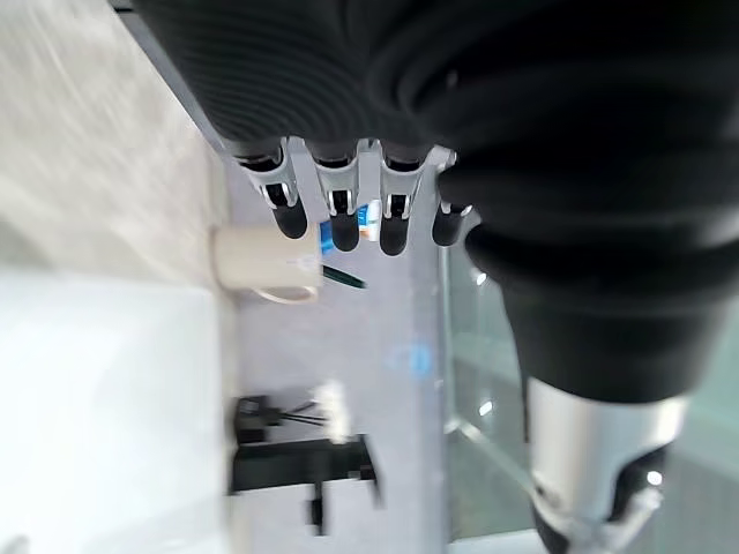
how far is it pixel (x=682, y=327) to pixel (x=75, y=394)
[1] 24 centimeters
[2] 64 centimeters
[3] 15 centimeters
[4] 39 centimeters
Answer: 4
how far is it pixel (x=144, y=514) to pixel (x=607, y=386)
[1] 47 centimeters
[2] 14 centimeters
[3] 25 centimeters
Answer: 1
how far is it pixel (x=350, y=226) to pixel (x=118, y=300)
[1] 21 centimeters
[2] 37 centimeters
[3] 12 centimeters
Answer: 1
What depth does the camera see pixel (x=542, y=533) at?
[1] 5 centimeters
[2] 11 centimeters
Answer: 2
